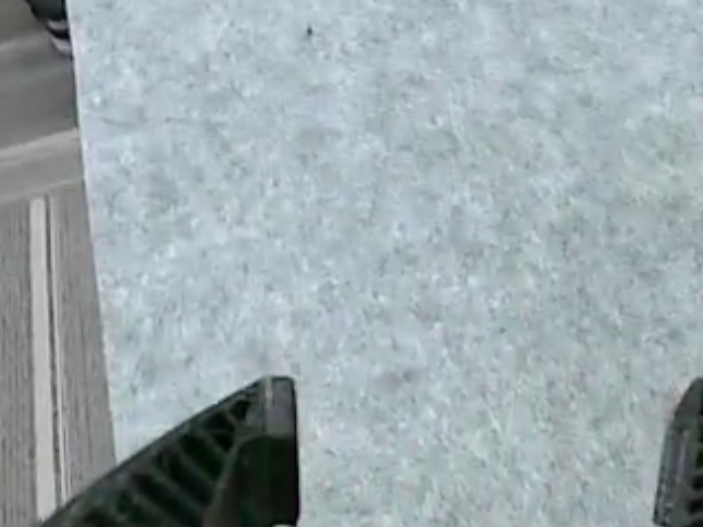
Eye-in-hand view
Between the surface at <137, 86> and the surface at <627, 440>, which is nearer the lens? The surface at <627, 440>.
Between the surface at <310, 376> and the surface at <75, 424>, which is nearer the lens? The surface at <310, 376>.
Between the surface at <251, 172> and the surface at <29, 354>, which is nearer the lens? The surface at <251, 172>.
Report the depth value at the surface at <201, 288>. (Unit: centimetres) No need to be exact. 38 centimetres.
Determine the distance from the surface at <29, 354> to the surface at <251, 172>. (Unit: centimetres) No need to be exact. 93 centimetres.
